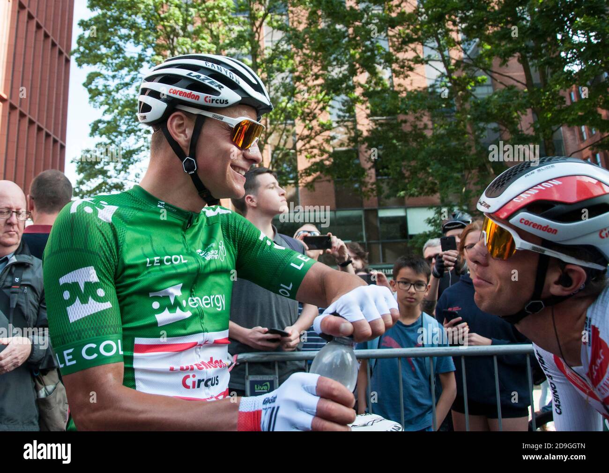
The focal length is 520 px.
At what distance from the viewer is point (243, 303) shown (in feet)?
15.2

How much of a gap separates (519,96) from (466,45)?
3292 mm

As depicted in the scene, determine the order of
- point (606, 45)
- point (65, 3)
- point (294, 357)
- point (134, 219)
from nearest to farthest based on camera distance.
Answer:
point (134, 219) → point (294, 357) → point (606, 45) → point (65, 3)

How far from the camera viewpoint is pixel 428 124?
22.2 meters

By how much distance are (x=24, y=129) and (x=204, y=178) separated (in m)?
31.6

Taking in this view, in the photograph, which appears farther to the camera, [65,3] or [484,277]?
[65,3]

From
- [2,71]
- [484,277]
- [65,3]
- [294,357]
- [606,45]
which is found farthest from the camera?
[65,3]

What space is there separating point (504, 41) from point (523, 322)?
14.2m

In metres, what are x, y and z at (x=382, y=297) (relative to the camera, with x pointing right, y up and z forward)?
(0.29, -0.22, 1.91)

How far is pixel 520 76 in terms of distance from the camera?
87.4ft

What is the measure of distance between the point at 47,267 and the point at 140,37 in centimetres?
2090

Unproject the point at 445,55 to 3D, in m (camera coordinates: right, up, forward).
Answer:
(5.15, 6.61, 19.05)

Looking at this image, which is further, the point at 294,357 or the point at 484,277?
the point at 294,357

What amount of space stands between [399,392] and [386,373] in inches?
10.6

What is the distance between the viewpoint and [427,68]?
28.6 meters

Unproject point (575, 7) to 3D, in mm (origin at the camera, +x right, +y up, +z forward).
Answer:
(6564, 5539, 12625)

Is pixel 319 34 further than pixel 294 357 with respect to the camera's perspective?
Yes

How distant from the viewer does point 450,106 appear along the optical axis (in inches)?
722

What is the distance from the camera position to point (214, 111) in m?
2.44

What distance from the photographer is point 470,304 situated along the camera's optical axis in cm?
520

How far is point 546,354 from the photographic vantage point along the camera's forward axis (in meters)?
2.72

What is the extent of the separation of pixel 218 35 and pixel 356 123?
669 centimetres

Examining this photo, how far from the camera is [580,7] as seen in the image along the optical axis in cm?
1240
